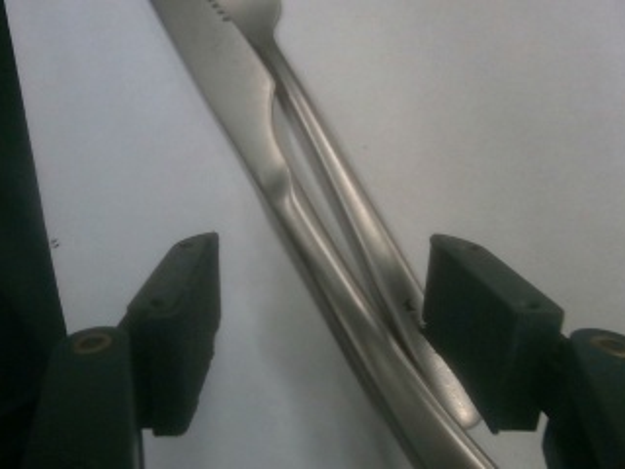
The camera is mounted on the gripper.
Point 438,290 lies at roughly 9.2cm from the camera.
The distance from the camera to the knife seen at 256,147 comes out to 13.1cm.
Looking through the camera, point 268,288 is about 12.5cm away.
The estimated depth of point 231,88 from the camera is 13.4cm.
The depth of point 71,301 is 12.3cm.
